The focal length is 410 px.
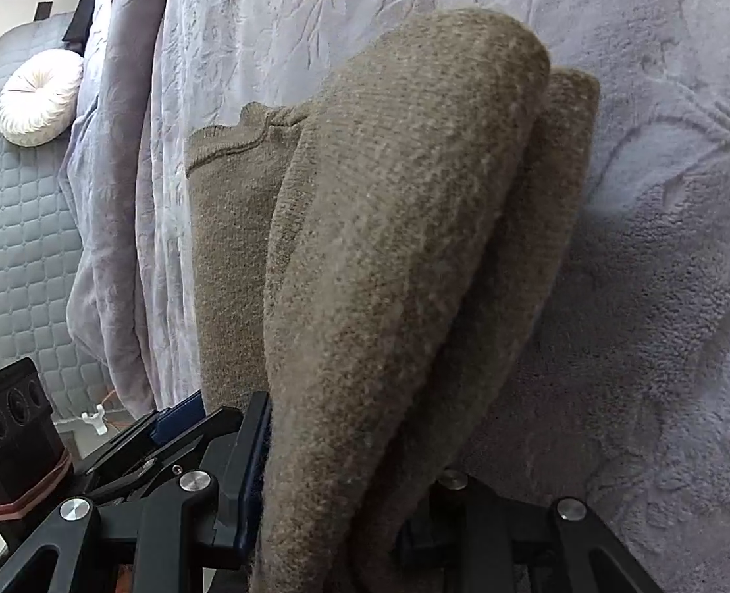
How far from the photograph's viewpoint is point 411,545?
0.235 ft

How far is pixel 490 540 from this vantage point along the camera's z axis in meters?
0.065

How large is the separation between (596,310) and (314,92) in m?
0.188

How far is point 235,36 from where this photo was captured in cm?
28.6

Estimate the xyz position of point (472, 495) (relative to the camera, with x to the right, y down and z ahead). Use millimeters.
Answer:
(25, 44, 79)

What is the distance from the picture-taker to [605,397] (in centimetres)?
11.1

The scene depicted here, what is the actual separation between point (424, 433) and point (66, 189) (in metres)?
1.357

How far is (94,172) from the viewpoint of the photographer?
1.657 ft

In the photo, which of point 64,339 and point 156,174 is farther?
point 64,339

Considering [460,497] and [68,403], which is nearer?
[460,497]

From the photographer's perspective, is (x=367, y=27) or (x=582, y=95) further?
(x=367, y=27)

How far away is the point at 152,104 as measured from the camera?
44.4 cm

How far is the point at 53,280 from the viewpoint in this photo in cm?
94.8

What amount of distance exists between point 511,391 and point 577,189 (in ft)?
0.309

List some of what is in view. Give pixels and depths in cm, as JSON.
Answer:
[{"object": "grey quilted bench", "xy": [14, 247], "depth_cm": 89.1}, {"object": "round white cushion", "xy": [38, 96], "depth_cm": 82.8}]

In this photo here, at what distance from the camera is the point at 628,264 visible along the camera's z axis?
100 millimetres

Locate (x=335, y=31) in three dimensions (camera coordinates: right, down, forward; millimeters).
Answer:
(-13, -146, 189)

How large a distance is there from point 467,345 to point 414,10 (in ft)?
0.483
